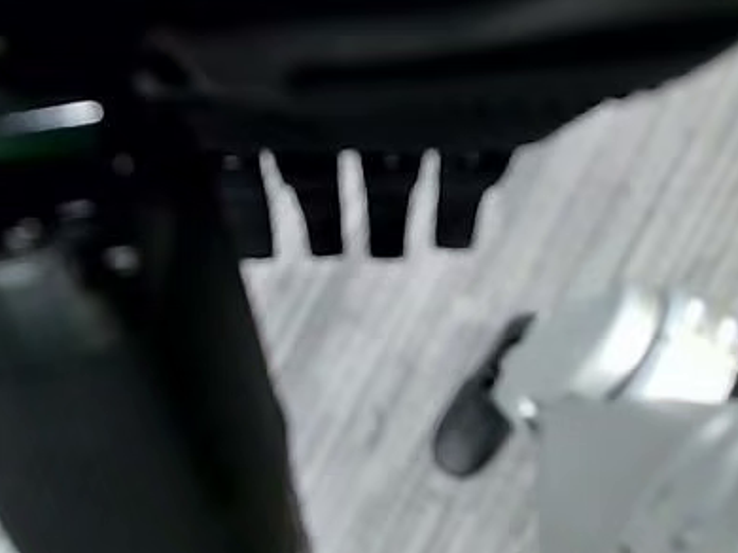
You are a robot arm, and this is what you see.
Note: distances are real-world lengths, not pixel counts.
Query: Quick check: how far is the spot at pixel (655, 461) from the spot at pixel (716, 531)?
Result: 48 mm
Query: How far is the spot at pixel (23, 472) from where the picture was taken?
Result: Around 61 mm.
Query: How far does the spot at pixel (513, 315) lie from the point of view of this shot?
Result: I'd say 579 mm.
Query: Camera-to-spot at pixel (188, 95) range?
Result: It's roughly 61 mm from the lens.
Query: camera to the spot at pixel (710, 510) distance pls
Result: I'd estimate 190 mm.
